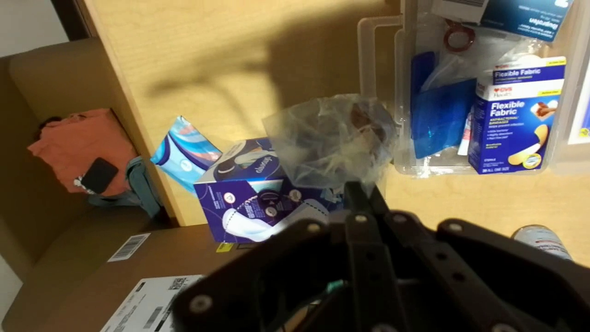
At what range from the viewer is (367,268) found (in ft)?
0.30

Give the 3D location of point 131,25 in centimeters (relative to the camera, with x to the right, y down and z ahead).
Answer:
(-23.9, -20.4, 48.5)

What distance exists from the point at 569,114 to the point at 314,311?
0.44 metres

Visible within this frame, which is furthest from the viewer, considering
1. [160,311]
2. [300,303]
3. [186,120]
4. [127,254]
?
[127,254]

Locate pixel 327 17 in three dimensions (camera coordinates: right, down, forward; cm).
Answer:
(3.7, -18.7, 42.3)

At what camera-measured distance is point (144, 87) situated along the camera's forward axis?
53.0cm

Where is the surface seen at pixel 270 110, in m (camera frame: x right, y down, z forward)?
(-0.040, -0.084, 0.499)

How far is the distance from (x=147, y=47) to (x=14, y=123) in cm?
73.8

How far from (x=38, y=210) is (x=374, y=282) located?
1.22 metres

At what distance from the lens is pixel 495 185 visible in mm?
481

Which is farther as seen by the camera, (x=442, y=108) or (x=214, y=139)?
(x=214, y=139)

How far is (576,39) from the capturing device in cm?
35.7

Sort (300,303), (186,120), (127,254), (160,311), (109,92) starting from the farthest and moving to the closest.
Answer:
(109,92), (127,254), (186,120), (160,311), (300,303)

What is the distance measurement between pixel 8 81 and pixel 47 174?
0.28 meters

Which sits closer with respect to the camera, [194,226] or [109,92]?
[194,226]

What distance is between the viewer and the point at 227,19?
1.476 feet

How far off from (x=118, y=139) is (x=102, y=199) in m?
0.30

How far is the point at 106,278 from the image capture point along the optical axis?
55.5 centimetres

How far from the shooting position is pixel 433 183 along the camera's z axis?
0.50 meters

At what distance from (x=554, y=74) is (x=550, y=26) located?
4.9 centimetres

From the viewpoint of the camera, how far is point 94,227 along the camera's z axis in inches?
42.05

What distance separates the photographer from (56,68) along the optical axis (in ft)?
3.00

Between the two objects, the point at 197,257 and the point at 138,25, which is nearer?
the point at 138,25
